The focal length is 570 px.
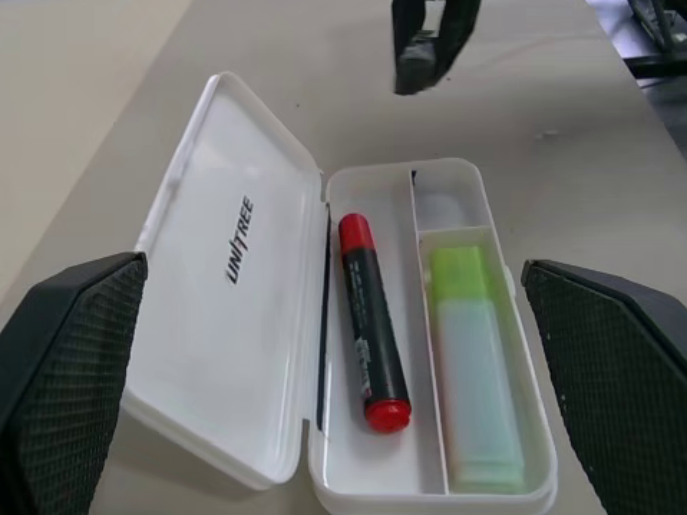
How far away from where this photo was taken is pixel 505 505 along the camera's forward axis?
0.193 meters

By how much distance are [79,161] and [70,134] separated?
4.7cm

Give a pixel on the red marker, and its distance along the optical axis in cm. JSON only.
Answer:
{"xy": [372, 337], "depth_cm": 24.0}

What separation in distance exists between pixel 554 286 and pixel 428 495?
0.400ft

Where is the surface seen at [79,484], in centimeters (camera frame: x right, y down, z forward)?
(-3.4, 2.9, 7.1)

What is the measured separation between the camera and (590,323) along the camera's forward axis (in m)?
0.085

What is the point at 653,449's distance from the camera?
0.233 feet

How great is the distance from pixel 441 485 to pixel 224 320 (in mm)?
99

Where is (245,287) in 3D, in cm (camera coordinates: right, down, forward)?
(-4.1, 1.2, 23.3)

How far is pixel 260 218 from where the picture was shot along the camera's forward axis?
264 mm

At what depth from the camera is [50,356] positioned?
2.48 inches

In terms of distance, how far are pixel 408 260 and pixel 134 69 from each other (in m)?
0.365

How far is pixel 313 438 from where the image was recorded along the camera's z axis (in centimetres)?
21.7

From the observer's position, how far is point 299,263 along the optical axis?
0.918 ft

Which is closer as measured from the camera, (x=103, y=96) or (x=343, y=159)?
(x=343, y=159)

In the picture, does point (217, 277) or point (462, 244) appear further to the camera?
point (462, 244)

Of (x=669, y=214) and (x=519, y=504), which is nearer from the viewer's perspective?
(x=519, y=504)

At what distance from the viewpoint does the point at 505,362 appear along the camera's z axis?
0.243m

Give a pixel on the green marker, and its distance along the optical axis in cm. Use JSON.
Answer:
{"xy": [471, 366], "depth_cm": 24.0}
